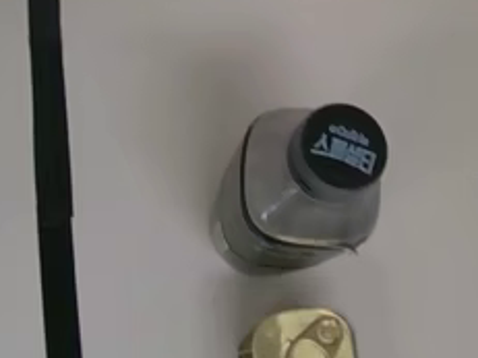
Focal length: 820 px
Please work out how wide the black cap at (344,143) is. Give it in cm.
3.6 centimeters, roughly.
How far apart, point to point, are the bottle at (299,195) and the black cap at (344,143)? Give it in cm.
Looks like 3.2 centimeters.
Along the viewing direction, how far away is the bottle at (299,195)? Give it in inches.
It's 13.8 inches away.
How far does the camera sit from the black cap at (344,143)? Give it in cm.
Somewhere near 33.8 centimeters.
